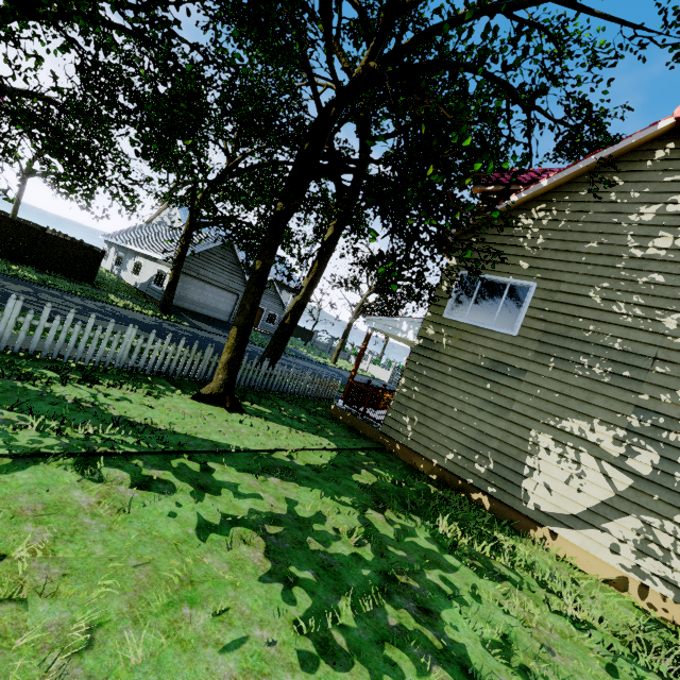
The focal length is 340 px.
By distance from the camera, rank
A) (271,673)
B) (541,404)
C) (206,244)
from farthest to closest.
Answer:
(206,244) > (541,404) > (271,673)

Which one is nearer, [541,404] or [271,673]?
[271,673]

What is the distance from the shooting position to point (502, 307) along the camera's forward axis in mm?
8734

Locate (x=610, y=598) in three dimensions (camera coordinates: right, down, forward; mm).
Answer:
(4421, 4230, 5559)

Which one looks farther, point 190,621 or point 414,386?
point 414,386

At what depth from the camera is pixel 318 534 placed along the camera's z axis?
14.4 ft

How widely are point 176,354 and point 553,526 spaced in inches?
370

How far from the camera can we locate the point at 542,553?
6609mm

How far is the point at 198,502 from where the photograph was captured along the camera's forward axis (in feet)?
13.5

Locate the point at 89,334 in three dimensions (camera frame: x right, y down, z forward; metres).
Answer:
(-5.30, -0.12, 7.20)

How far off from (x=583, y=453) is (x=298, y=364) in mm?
17440

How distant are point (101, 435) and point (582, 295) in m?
9.55

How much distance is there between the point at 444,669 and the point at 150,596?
2685 millimetres

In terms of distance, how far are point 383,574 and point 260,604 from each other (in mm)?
1705

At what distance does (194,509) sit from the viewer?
13.0 ft

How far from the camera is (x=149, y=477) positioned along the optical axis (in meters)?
4.21

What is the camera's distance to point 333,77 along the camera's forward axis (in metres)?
7.63

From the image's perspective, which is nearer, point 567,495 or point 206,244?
point 567,495

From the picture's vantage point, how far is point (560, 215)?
8344mm

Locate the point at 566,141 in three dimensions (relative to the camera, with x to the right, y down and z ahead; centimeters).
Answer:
(526, -460, 789)

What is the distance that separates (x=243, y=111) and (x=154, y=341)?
8531 millimetres

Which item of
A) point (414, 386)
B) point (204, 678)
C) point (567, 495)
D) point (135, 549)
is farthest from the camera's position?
point (414, 386)

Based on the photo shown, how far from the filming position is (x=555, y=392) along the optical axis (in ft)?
24.8
